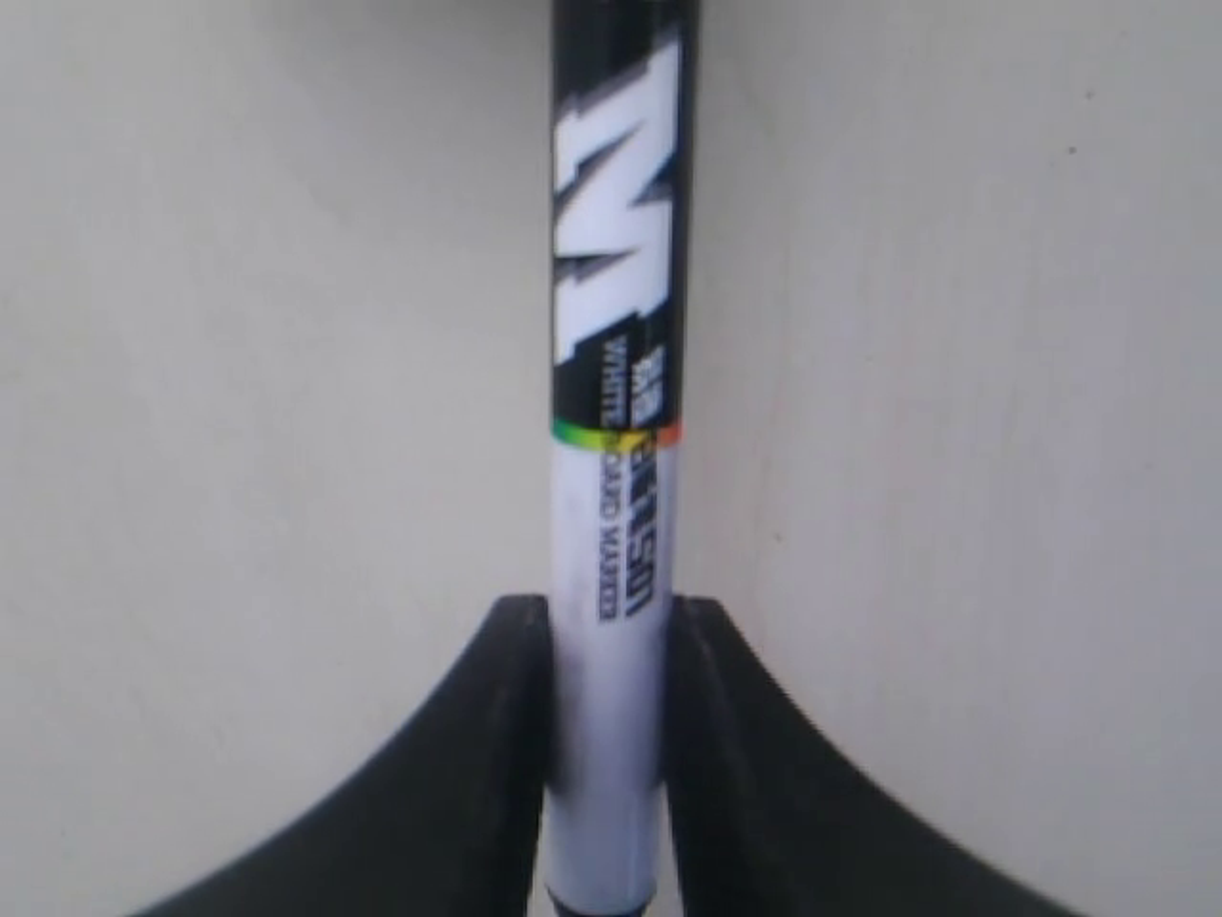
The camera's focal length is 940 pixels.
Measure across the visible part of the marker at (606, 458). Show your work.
True size ≈ 1.3 cm
Opposite edges: (555, 458), (677, 458)
Size in the image = 677 - 555 = 122 px
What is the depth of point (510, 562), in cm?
18.1
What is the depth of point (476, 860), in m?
0.064
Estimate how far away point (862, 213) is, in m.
0.141
